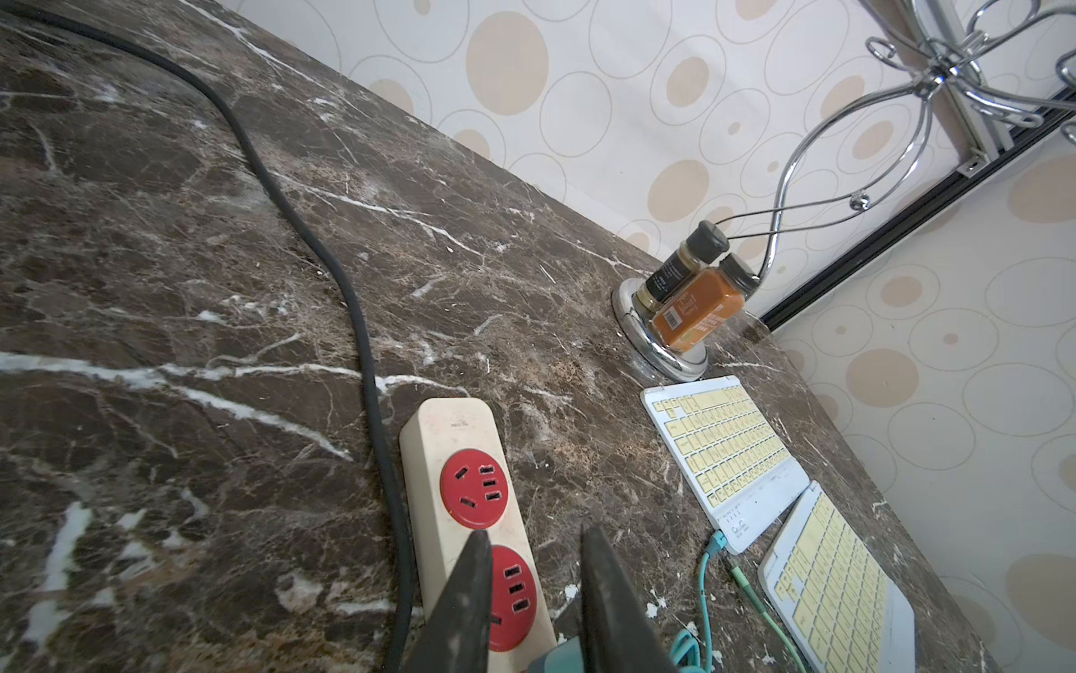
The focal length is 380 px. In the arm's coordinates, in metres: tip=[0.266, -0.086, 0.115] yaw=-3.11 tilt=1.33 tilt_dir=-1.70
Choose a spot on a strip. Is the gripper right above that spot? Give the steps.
Strip: at (454, 443)
Where the gripper would land: (394, 634)
Gap right in the image ≈ 0.003 m
Gap up in the image ≈ 0.073 m
Image right, in the arm's axes = (cos(yaw), sin(yaw)) = (cos(-3.11), sin(-3.11)) = (-1.000, -0.032)
Image up, in the arm's axes = (-sin(yaw), cos(yaw)) = (0.032, -1.000)
Move = gap right × image right + gap up × image up = 0.003 × (-1.000, -0.032) + 0.073 × (0.032, -1.000) = (-0.001, -0.073) m
New position = tip + move = (0.266, -0.086) + (-0.001, -0.073) = (0.265, -0.159) m
Length of the move = √((-0.001)² + (-0.073)²) = 0.073 m
Lined up (within 0.02 m)? 0.073 ≥ 0.02, so no
